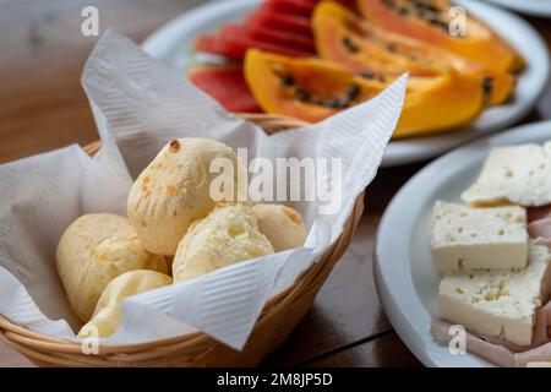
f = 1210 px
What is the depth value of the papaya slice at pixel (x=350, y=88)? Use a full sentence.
The scene depth at the papaya slice at pixel (x=350, y=88) is 31.7 inches.

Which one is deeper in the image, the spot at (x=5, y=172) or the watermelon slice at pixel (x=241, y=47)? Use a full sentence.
Between the watermelon slice at pixel (x=241, y=47) and the spot at (x=5, y=172), the greater distance from the camera belongs to the watermelon slice at pixel (x=241, y=47).

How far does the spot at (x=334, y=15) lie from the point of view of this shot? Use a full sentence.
The estimated depth of the spot at (x=334, y=15) from the camera is 34.9 inches.

